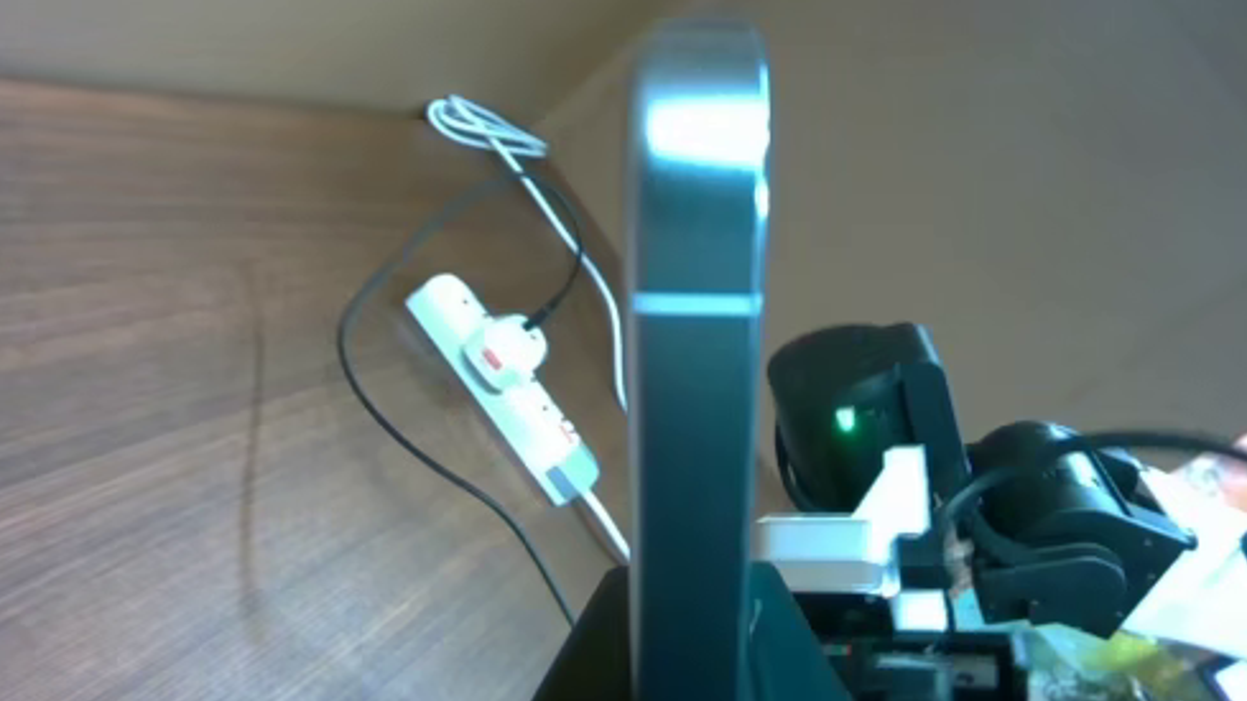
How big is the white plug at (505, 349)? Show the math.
Physical size ~ 5.5 cm
Edge pixels: (481, 326), (532, 376)
Apparent size = sqrt((532 - 481)**2 + (376 - 326)**2) = 71 px
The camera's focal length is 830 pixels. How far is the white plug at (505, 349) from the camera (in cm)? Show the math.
Distance = focal length * physical size / apparent size = 830 * 5.5 / 71 = 64.3 cm
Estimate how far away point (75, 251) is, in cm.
43.7
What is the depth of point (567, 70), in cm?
97.4
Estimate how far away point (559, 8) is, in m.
0.828
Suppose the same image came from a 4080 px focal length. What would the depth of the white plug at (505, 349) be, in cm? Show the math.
Distance = focal length * physical size / apparent size = 4080 * 5.5 / 71 = 316.1 cm
